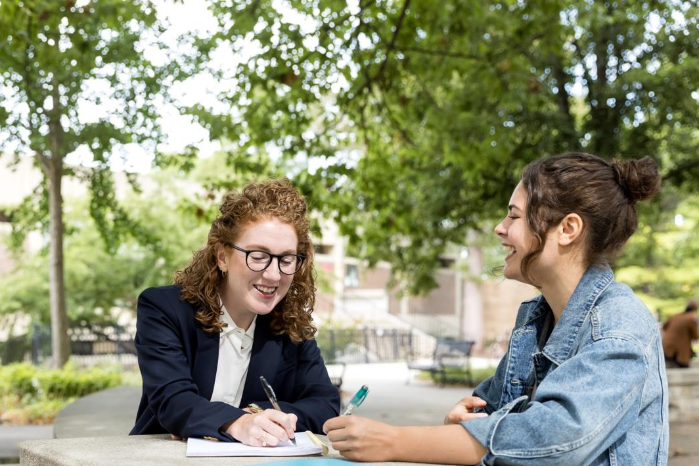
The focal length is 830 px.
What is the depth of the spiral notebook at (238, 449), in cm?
214.6
